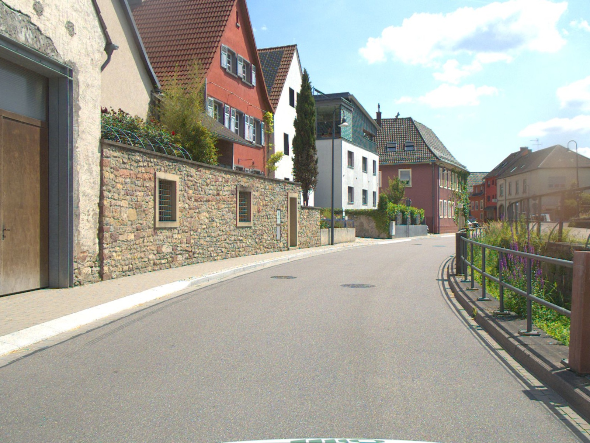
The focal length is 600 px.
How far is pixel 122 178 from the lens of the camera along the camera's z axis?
13888 millimetres

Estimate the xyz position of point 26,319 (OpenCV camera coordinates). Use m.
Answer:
(-3.78, 1.32, 8.46)

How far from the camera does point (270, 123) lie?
105 feet

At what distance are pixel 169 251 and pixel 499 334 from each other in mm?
10259

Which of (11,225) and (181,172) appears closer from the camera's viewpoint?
(11,225)

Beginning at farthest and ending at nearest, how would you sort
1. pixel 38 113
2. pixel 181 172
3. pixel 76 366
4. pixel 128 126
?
pixel 181 172 → pixel 128 126 → pixel 38 113 → pixel 76 366

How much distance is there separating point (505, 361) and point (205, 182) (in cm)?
1328

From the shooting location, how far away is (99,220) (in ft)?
43.0

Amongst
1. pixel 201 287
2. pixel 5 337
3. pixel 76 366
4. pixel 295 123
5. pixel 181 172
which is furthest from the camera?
pixel 295 123

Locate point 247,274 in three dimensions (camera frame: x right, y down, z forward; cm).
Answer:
(-134, 142, 1675)

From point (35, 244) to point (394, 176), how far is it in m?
54.7

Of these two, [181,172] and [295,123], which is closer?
[181,172]

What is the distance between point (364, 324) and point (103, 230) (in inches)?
269

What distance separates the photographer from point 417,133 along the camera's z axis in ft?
217

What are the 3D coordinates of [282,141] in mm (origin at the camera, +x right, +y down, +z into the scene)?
(-713, -4235, 33310)

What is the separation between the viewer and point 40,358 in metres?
6.58

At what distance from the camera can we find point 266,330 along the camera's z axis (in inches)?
329

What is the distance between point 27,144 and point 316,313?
6204 mm

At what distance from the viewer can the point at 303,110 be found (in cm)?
2984

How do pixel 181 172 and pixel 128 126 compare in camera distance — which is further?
pixel 181 172

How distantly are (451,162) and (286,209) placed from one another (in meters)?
47.0

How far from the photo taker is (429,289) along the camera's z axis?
540 inches

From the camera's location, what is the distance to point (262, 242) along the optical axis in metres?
23.3
